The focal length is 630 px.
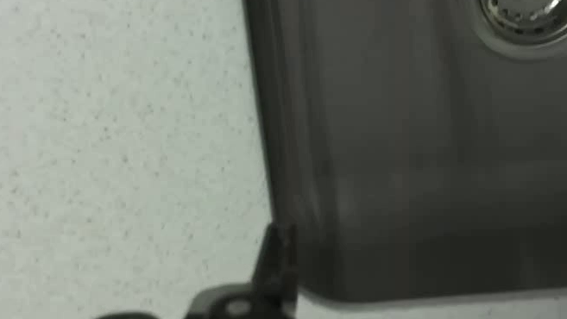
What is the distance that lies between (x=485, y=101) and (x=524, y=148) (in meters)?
0.051

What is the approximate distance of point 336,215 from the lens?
0.498 meters

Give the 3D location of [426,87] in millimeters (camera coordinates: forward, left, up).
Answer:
(481, -111, 56)

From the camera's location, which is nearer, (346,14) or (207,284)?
(207,284)

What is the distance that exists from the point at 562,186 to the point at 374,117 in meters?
0.162

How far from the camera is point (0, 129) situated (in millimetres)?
344

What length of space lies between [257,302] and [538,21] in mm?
419

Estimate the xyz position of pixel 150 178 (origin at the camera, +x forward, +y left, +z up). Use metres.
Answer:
(0.349, 0.071, -0.010)

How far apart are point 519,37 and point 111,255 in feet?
1.069

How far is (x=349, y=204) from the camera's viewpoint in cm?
50.3

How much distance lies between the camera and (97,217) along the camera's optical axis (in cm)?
36.0

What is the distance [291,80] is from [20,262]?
21.2 centimetres

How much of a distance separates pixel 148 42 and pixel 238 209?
0.329 ft

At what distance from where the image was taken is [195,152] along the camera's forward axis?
1.119ft

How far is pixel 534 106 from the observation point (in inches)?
18.85

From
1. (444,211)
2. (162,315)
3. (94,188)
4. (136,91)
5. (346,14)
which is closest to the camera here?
(136,91)

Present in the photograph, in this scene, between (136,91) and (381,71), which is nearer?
(136,91)

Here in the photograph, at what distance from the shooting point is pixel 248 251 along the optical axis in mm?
361

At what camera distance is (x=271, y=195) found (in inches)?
13.79

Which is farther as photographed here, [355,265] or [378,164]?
[378,164]

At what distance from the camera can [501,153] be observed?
0.491m

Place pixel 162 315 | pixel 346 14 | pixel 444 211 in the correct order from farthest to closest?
pixel 444 211
pixel 346 14
pixel 162 315

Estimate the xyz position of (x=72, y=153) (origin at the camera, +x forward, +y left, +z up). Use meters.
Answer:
(0.346, 0.111, 0.003)
